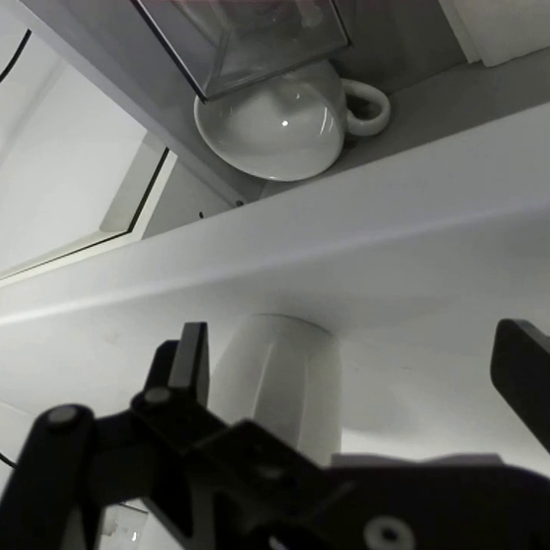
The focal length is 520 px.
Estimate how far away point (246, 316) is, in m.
0.234
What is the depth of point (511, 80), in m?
0.280
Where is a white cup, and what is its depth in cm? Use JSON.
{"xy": [276, 126], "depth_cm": 36.9}
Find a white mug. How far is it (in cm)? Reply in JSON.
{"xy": [283, 374], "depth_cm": 18.1}
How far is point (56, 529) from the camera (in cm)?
7.8
